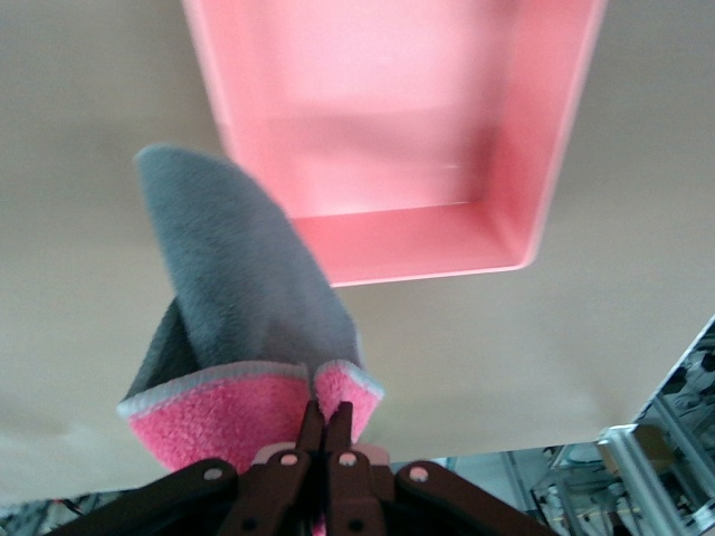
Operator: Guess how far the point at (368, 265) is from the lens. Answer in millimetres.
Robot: approx. 405 mm
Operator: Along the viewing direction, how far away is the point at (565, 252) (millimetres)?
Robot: approx. 531 mm
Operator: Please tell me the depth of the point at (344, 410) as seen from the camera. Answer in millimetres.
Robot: approx. 150 mm
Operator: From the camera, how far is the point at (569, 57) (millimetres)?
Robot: approx. 296 mm
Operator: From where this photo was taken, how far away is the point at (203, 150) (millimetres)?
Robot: approx. 405 mm
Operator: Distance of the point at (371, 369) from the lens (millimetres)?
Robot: approx. 653 mm
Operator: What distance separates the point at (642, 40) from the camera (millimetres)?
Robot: approx. 373 mm
